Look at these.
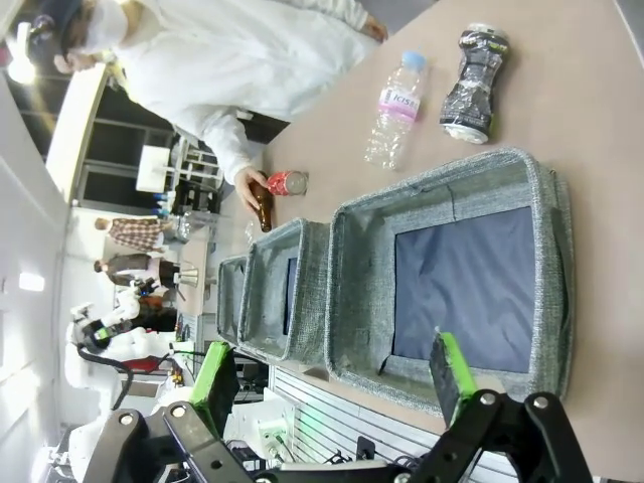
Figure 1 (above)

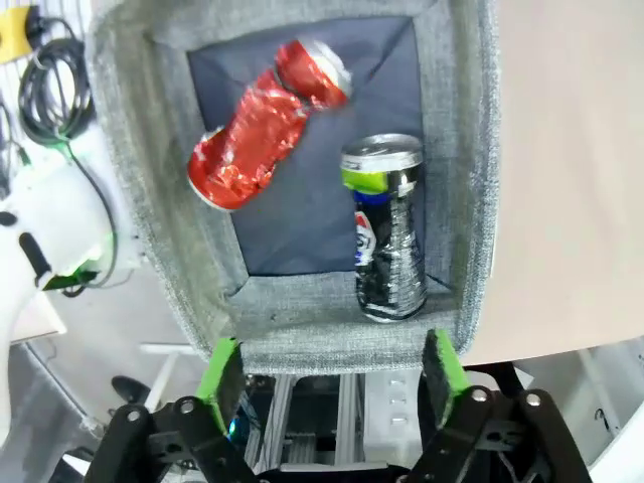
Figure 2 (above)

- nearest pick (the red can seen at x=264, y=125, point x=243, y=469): point x=243, y=469
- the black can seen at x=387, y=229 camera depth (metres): 0.25
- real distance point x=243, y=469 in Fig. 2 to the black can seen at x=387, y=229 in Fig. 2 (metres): 0.20
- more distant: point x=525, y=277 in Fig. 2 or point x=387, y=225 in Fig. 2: point x=525, y=277 in Fig. 2
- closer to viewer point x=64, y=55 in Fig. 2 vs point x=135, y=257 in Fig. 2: point x=64, y=55 in Fig. 2
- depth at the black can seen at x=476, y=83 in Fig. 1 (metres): 0.34
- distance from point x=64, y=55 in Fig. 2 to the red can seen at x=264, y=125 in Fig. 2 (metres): 0.36
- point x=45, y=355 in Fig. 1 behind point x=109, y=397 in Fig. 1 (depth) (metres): 2.84
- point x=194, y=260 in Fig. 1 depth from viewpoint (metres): 2.42
